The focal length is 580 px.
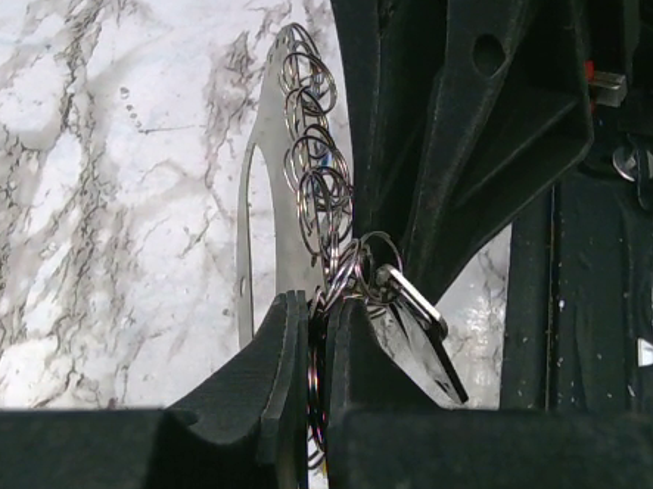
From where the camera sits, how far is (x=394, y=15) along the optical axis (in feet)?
0.500

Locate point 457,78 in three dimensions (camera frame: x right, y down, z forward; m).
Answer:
(0.032, -0.040, 0.137)

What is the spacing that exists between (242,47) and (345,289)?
0.328m

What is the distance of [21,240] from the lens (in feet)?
1.161

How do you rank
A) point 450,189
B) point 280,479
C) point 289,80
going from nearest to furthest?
point 280,479, point 450,189, point 289,80

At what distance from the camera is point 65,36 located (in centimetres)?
42.5

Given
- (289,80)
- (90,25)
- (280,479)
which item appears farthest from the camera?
(90,25)

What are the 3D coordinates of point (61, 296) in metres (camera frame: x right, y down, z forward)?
(-0.153, 0.030, 0.339)

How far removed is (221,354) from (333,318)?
21.2 centimetres

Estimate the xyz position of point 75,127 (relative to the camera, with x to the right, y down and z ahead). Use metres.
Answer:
(-0.167, -0.078, 0.390)

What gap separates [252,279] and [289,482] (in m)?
0.268

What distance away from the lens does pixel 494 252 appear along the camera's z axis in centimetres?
35.6

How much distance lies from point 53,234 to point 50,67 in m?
0.135

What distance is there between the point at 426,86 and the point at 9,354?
0.914 feet

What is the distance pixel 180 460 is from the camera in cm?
4.3

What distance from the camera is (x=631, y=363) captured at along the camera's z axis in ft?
1.079

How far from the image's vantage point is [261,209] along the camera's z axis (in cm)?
36.6

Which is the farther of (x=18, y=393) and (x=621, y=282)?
(x=621, y=282)

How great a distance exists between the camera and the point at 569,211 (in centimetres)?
37.1

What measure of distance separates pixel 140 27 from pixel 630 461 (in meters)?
0.461

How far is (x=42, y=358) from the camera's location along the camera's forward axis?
0.324 meters

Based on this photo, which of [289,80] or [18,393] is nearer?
[289,80]
